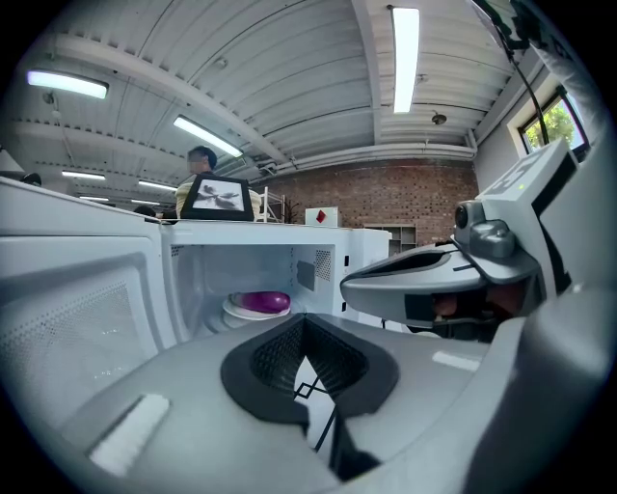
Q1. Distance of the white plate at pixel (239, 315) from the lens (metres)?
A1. 0.276

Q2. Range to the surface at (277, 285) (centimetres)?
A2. 49.5

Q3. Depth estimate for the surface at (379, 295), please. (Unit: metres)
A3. 0.089

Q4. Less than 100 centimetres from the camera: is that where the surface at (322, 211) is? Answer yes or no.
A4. no

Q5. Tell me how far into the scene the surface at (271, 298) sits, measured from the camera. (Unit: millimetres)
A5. 311

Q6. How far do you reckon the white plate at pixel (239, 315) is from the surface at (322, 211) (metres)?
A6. 2.113

